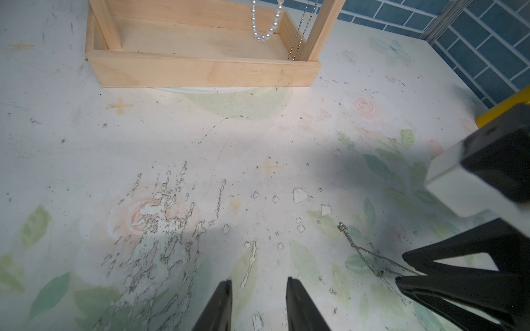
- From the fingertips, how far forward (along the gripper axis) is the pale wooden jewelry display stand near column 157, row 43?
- Around 10.2 in to go.
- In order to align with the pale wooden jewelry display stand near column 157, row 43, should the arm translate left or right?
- Easy: left.
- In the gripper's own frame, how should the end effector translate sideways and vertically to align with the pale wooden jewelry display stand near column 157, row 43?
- The gripper should go 5.8 in to the left and 5.1 in up.
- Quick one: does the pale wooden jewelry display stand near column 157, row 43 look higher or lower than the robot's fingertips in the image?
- The pale wooden jewelry display stand near column 157, row 43 is higher in the image.
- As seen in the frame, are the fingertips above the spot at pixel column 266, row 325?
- Yes.
